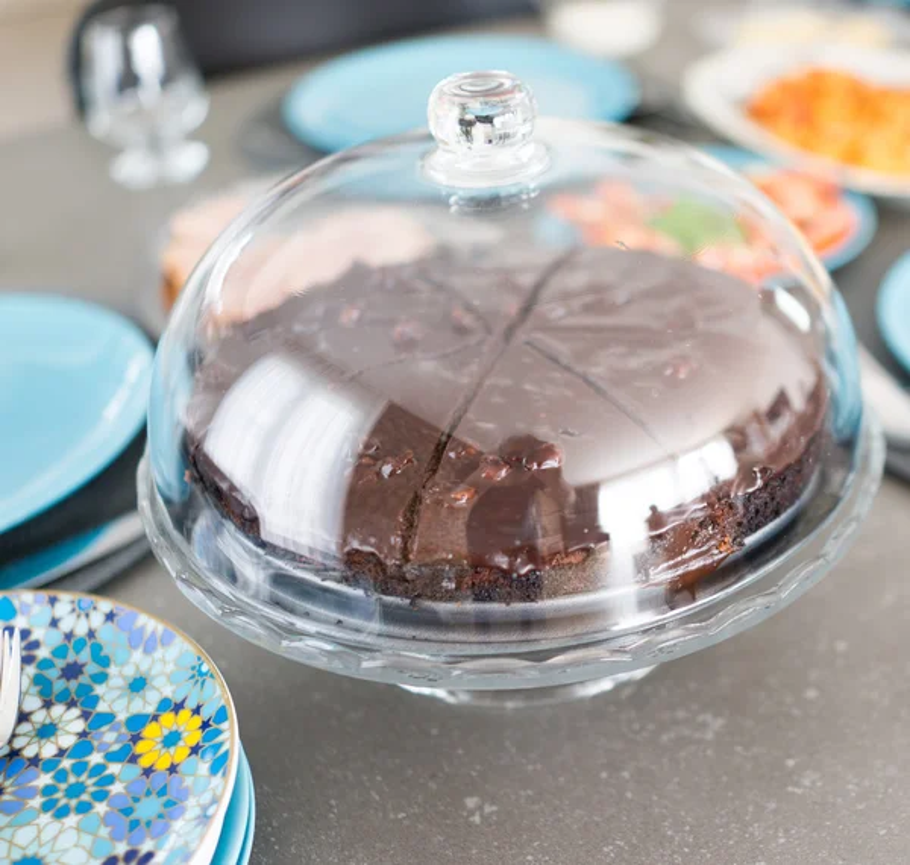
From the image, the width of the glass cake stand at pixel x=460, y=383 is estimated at 302 millimetres.
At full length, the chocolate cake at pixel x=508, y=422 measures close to 267 millimetres.
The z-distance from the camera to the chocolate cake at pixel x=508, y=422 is 661 millimetres.
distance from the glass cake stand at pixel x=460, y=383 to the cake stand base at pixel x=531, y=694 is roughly 150 millimetres
